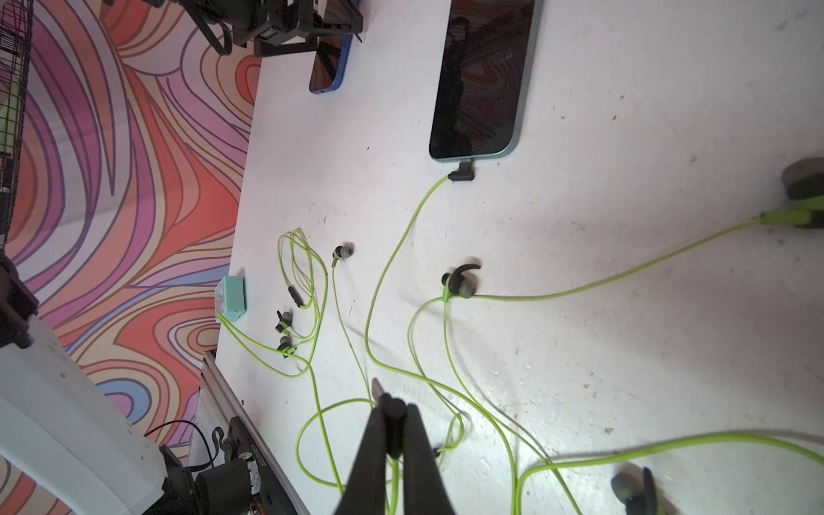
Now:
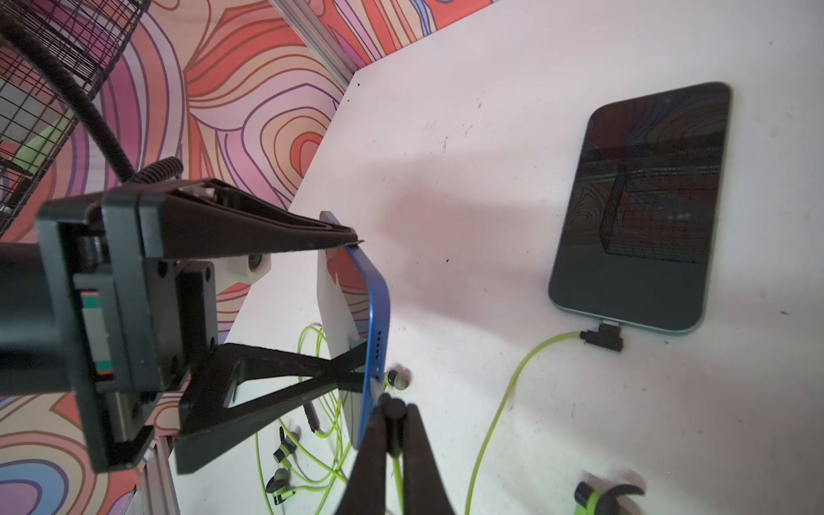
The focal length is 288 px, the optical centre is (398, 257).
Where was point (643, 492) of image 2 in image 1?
[479, 267]
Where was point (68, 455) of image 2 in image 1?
[144, 374]
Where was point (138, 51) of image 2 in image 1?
[49, 9]
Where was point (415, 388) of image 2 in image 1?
[357, 253]
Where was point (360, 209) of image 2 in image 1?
[302, 123]
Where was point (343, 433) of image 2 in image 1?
[318, 300]
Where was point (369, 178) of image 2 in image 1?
[304, 90]
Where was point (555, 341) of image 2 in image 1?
[436, 187]
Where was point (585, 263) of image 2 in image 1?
[452, 119]
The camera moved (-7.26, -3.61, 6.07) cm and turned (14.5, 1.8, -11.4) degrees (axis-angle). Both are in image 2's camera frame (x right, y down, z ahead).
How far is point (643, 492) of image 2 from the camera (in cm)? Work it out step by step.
In image 1: (479, 267)
Lens distortion: small, but non-square pixels can throw off triangulation
Depth by eye ≈ 13.6 cm
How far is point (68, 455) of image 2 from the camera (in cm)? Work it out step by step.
In image 1: (144, 374)
Lens distortion: small, but non-square pixels can throw off triangulation
Depth by eye ≈ 40.3 cm
